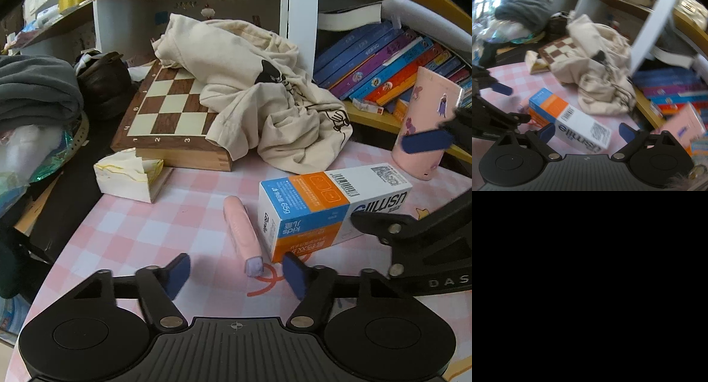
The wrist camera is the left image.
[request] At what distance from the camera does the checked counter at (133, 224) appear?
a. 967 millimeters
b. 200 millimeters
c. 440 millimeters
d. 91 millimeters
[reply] b.
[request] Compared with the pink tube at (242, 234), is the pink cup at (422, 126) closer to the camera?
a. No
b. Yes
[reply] a.
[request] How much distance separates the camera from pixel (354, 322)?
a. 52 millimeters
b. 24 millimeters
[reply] a.
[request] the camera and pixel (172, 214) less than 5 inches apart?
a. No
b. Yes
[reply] a.
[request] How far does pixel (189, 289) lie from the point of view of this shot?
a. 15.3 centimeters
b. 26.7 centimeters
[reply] a.
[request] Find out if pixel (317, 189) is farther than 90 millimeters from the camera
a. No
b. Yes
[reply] b.
